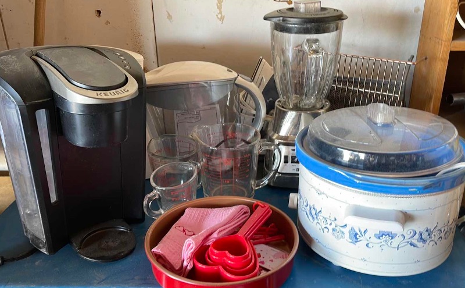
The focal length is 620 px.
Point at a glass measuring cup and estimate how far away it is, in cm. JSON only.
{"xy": [231, 159], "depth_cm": 99.9}
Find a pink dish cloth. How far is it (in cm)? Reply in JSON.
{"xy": [197, 235], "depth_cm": 86.0}
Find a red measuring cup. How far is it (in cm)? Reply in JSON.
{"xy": [220, 270], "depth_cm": 81.9}
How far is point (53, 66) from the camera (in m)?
0.817
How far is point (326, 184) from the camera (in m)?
0.840
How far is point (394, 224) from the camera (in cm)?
79.4
